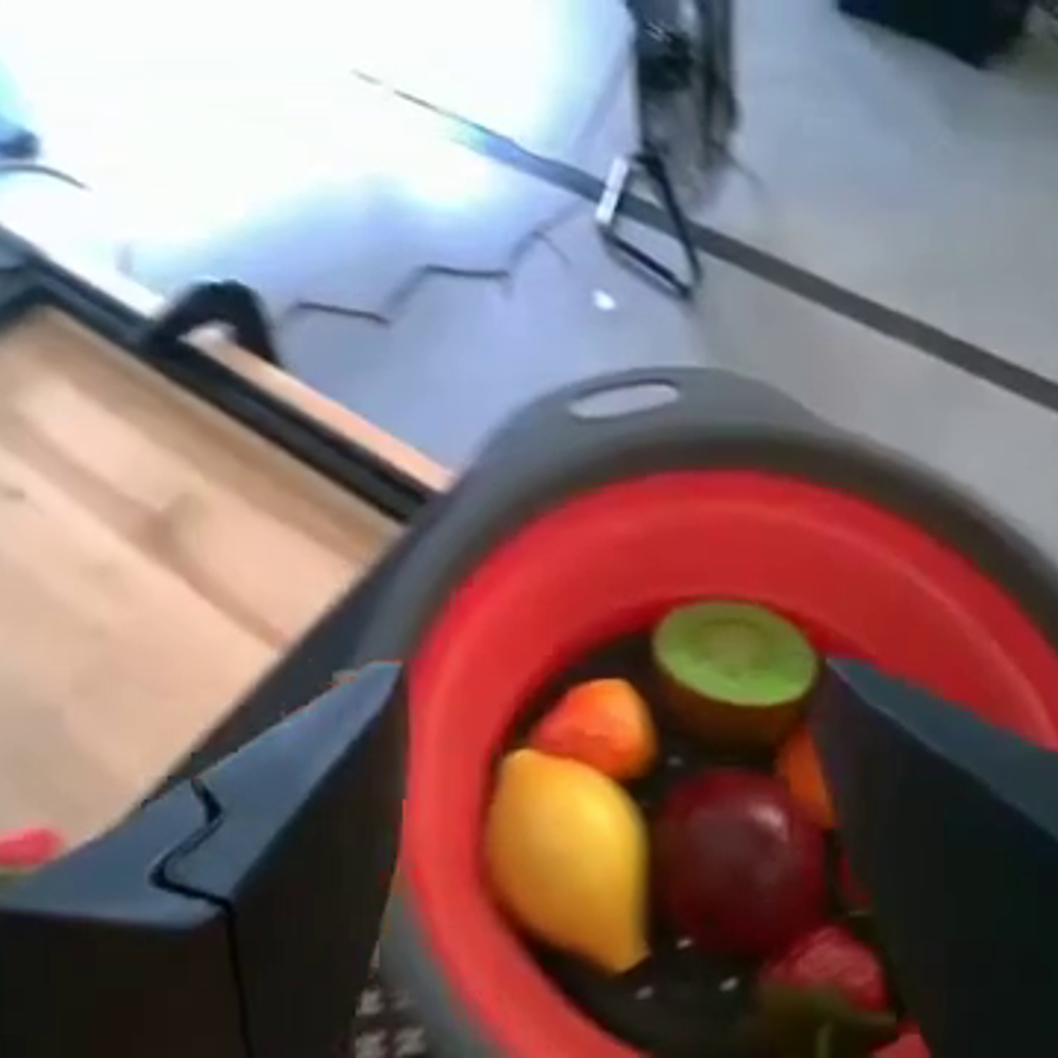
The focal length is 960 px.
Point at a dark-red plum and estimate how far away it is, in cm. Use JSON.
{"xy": [739, 862], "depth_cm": 24.4}
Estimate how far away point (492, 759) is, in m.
0.274
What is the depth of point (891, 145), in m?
2.157
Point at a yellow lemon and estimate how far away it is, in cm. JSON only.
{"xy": [568, 853], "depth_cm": 25.0}
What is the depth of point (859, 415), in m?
1.685
